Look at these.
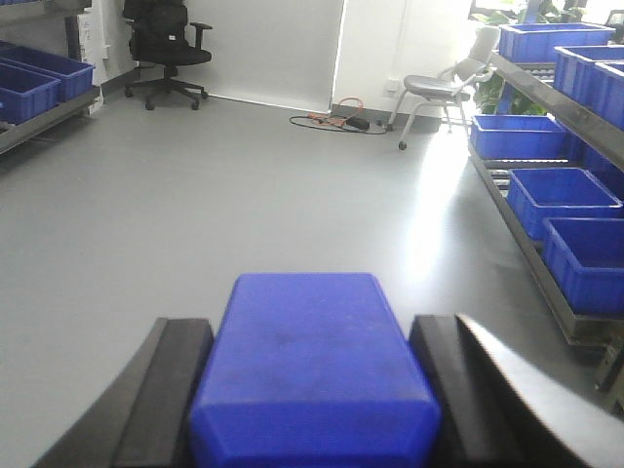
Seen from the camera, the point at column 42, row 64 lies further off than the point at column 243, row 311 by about 2.8 m.
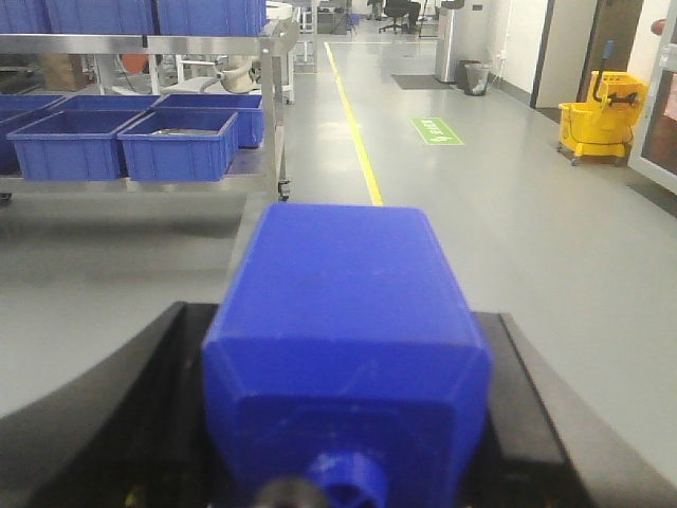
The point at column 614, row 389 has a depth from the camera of 1.5 m.
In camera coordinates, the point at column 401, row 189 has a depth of 2.9 m.
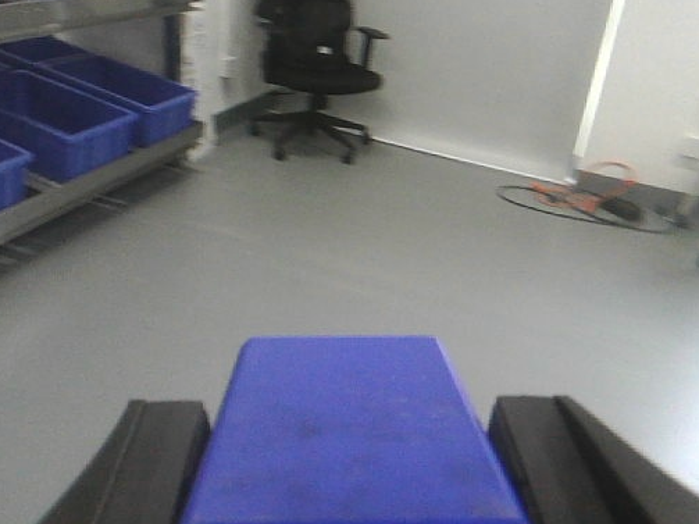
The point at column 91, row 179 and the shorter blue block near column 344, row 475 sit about 2.4 m from each other.
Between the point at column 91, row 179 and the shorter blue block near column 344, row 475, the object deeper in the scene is the point at column 91, row 179.
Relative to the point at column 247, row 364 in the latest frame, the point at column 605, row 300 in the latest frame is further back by 2.2 m.
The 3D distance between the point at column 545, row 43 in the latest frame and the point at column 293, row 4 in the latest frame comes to 1.2 m.
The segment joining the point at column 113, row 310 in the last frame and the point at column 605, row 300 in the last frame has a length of 1.6 m.
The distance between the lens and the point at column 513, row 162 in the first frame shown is 2.8 m.
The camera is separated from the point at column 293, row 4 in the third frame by 3.3 m.
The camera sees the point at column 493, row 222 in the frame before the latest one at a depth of 2.5 m.
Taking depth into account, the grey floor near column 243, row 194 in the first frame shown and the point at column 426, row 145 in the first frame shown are 1.6 m apart.
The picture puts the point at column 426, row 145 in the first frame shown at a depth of 3.5 m.
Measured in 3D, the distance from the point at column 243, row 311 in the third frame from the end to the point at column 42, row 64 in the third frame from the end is 3.4 m.
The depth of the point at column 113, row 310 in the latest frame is 2.0 m.
